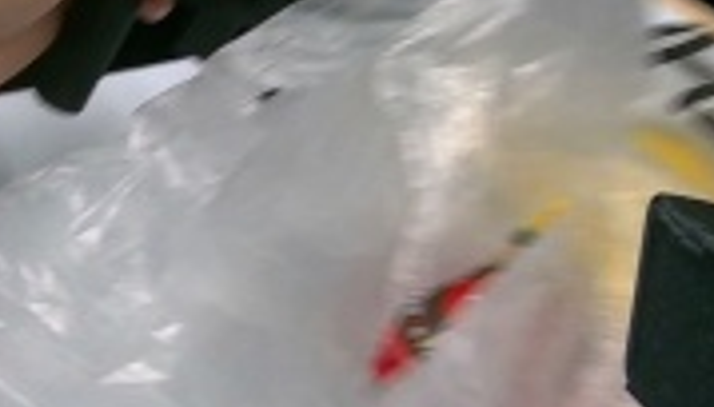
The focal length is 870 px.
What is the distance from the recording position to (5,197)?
13.72 inches

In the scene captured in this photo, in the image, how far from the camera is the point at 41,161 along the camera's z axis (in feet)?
1.274

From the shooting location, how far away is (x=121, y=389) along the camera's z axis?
291 mm

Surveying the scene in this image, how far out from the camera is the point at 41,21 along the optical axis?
30.3 centimetres

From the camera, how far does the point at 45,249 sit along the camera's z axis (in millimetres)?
329

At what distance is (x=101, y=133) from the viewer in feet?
1.356

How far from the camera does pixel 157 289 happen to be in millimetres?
315
